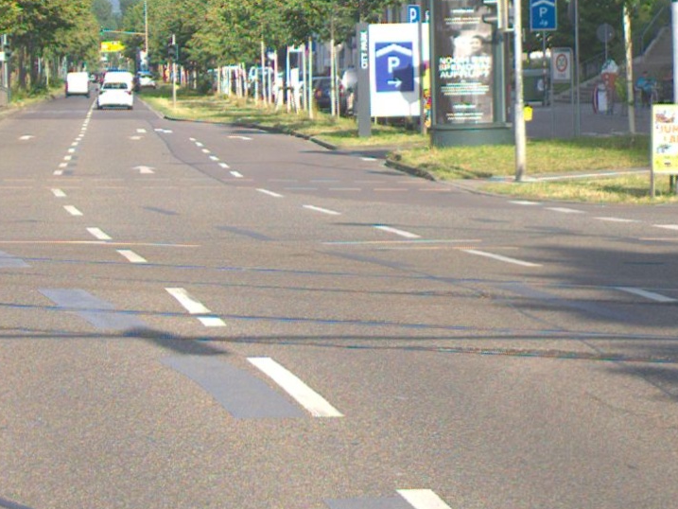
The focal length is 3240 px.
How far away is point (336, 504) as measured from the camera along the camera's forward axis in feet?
36.8

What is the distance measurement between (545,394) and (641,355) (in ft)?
7.26

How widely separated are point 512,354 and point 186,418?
12.0 ft

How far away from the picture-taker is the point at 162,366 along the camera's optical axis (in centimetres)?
1607

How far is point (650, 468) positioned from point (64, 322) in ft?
24.7

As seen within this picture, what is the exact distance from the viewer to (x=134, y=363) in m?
16.4

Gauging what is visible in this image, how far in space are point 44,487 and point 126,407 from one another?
262cm

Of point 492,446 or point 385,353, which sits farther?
point 385,353

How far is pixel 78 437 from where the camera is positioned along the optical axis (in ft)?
43.0

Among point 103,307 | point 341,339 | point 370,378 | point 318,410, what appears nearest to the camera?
point 318,410

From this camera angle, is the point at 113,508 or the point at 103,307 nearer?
the point at 113,508

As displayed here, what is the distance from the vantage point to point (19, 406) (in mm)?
14212

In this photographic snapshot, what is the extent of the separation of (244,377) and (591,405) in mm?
1879

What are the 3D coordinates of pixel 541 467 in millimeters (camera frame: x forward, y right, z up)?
(12239, 754, -791)

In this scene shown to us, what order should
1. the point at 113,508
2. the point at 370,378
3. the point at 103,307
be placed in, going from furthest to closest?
the point at 103,307 > the point at 370,378 > the point at 113,508

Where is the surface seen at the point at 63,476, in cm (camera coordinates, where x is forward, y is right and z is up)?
(1197, -102, -82)

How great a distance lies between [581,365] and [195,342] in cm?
233

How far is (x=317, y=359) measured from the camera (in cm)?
1656

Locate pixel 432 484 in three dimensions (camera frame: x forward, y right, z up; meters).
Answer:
(11.64, 0.33, -0.82)

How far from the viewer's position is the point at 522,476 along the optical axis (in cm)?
1206

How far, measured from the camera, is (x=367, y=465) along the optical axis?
12.2 metres

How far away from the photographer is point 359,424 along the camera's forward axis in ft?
44.5

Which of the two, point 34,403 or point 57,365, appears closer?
point 34,403
